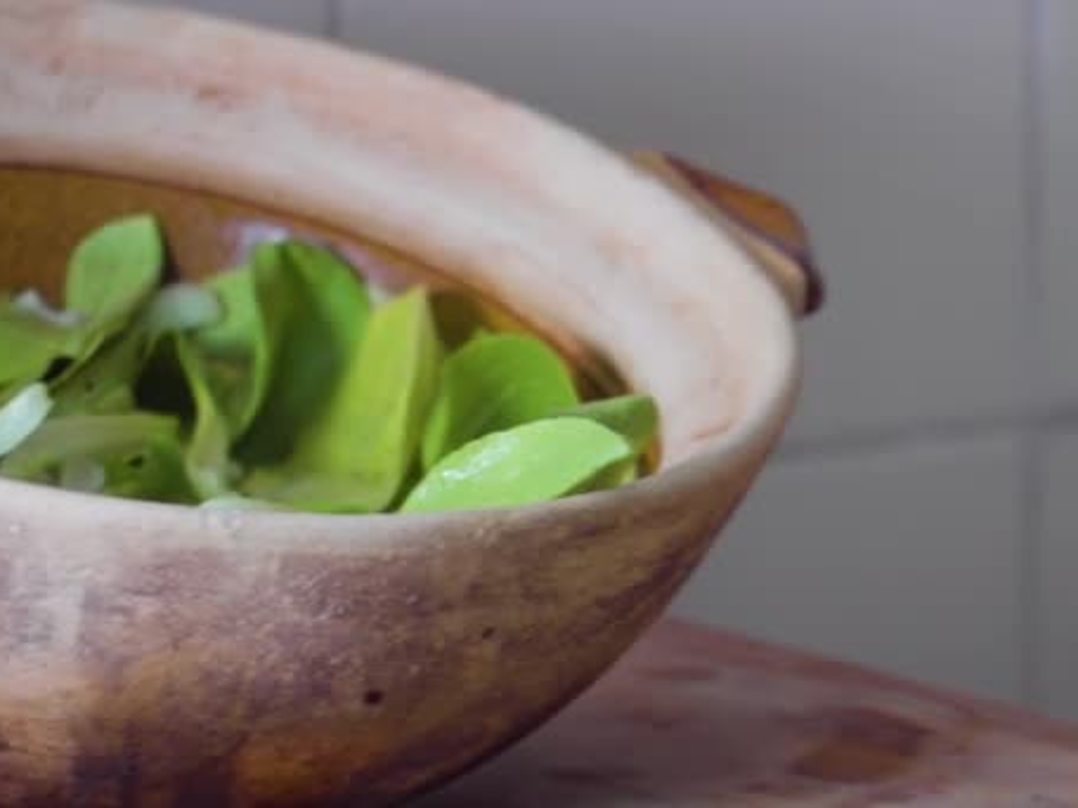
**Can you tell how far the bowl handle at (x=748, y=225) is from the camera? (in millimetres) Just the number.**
1228

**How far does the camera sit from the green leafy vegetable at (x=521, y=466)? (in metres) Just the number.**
1.057

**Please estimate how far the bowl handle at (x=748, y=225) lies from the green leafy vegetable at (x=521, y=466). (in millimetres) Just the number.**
200

